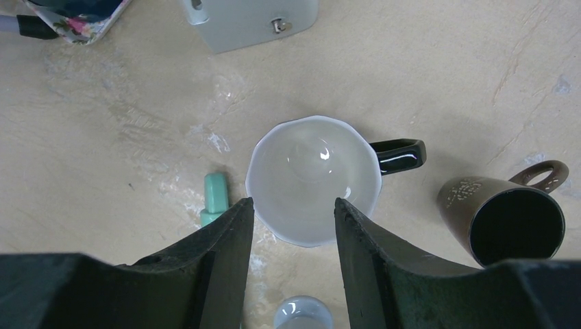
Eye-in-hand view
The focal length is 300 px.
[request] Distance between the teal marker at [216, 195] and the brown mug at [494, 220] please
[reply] 255 mm
